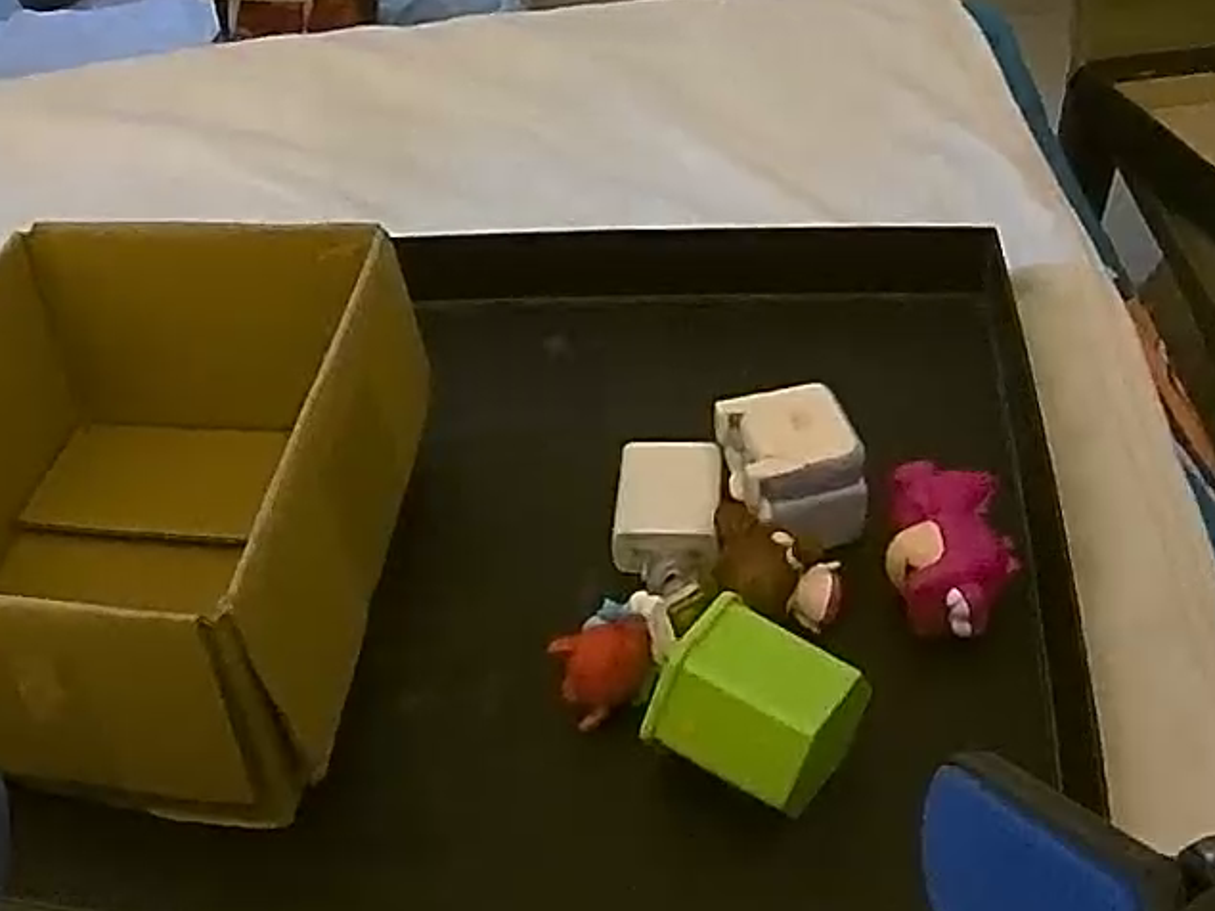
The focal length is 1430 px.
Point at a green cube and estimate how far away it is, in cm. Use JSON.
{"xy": [756, 705], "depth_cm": 37.8}
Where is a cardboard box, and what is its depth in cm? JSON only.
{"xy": [96, 557], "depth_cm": 50.9}
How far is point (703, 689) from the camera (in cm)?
38.7
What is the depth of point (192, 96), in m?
0.817
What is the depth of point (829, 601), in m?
0.441
